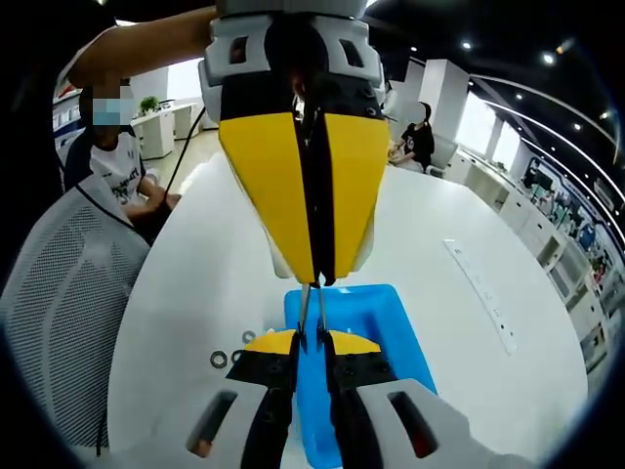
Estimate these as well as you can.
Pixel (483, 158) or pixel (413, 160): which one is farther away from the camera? pixel (483, 158)
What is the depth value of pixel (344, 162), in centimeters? 5.6
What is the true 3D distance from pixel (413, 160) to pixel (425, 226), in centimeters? 174.5
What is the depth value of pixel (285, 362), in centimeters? 7.1
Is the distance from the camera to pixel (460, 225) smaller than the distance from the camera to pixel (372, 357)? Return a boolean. False
